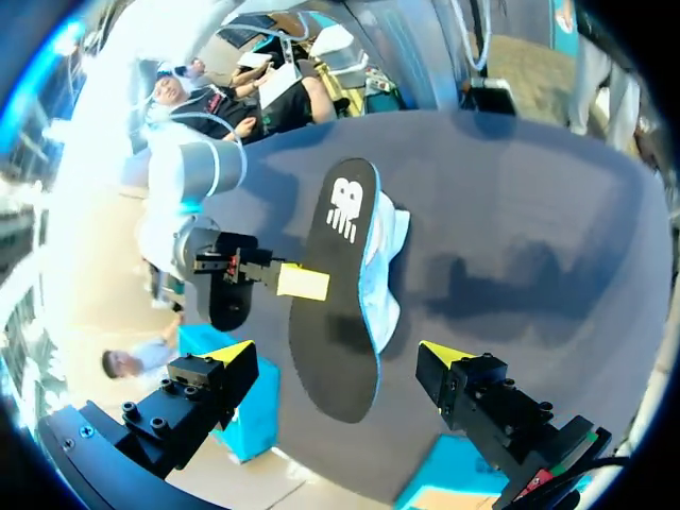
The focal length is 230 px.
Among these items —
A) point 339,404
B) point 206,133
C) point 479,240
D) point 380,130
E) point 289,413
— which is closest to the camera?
point 339,404

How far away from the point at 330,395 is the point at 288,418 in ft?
1.441

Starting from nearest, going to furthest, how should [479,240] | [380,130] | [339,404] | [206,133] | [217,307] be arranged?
[339,404]
[217,307]
[479,240]
[380,130]
[206,133]

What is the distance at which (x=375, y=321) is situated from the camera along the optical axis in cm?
33.2

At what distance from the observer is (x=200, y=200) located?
0.316 metres

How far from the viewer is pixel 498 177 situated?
0.299 meters

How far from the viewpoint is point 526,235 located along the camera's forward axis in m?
0.272

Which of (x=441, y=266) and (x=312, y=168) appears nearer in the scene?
(x=441, y=266)

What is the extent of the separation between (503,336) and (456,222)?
209 millimetres

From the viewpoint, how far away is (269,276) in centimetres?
18.4

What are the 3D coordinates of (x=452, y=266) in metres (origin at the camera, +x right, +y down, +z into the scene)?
(0.188, 0.010, 0.338)

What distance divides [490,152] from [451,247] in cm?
19.9

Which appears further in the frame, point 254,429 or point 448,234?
point 254,429

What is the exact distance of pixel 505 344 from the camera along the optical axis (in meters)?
0.274

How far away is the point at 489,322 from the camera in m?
0.295

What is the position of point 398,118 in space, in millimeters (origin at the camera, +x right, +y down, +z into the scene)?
(131, -305, 402)

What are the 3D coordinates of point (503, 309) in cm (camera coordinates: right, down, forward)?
(26.6, 8.0, 28.5)

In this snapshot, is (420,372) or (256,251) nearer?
(420,372)

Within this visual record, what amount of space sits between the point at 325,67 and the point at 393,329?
7.470ft

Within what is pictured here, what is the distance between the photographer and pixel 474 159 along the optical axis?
322 millimetres

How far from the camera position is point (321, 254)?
0.629 feet

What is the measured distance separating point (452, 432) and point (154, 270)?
1.934m

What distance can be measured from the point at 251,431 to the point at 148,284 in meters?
1.732
